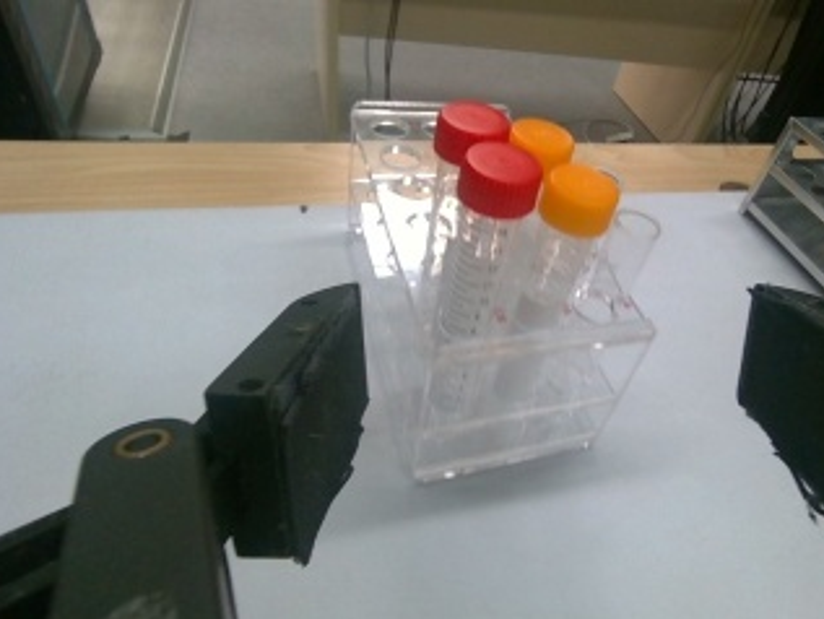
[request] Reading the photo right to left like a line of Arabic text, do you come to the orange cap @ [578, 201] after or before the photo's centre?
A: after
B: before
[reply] B
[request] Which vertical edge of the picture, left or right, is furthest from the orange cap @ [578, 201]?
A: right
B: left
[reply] B
